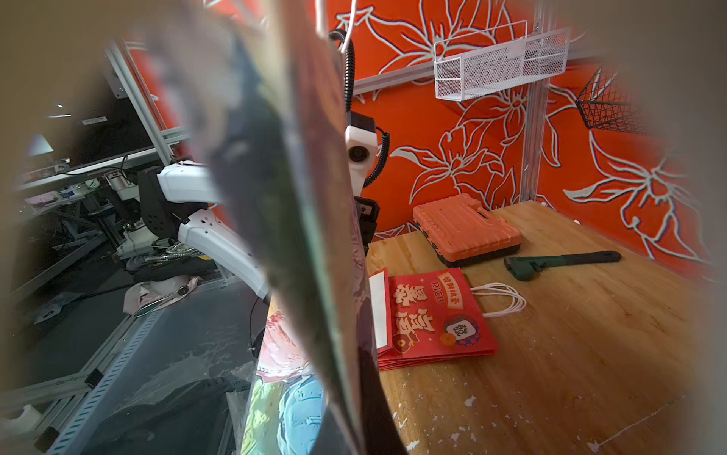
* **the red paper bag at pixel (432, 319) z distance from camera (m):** 0.501
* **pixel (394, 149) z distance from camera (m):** 0.759
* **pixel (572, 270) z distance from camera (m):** 0.552
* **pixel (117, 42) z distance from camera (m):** 0.557
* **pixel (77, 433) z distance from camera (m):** 0.473
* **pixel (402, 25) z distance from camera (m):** 0.633
